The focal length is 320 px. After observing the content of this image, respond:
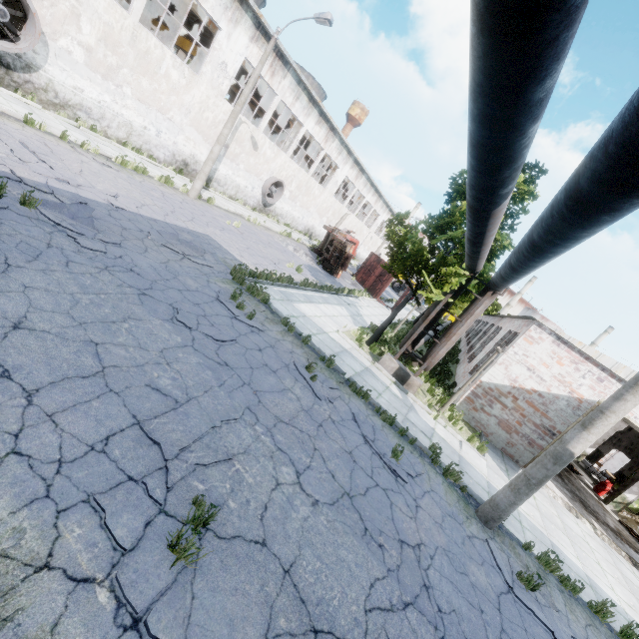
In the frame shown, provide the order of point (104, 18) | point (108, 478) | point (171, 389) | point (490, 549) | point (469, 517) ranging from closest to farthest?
point (108, 478)
point (171, 389)
point (490, 549)
point (469, 517)
point (104, 18)

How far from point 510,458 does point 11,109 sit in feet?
75.9

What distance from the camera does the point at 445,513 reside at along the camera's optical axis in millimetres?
6867

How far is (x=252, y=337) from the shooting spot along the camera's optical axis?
8.14 meters

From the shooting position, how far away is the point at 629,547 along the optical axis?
41.6 feet

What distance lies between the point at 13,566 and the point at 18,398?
5.77 feet

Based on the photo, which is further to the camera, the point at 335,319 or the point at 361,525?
the point at 335,319

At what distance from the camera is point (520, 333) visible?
13469 mm

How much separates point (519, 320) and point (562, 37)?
1701 centimetres

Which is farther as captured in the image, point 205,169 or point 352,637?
point 205,169

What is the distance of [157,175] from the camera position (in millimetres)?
15758

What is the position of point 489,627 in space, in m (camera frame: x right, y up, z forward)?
(2.65, -4.79, 4.97)

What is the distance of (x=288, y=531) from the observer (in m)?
4.22

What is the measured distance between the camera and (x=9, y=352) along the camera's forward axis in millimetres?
3924

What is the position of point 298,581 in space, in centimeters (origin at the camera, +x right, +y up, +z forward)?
(-25, -308, 376)

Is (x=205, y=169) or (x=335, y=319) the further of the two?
(x=205, y=169)

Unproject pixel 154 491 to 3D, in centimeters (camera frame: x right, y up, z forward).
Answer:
(-185, -193, 357)

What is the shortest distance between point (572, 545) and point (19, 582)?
1316 centimetres

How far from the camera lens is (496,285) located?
388 inches

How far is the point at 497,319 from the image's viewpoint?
86.1ft

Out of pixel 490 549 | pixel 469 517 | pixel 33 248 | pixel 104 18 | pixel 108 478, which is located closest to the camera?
pixel 108 478

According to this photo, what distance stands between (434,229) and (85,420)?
12136 mm

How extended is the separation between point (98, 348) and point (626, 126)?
6.09 meters
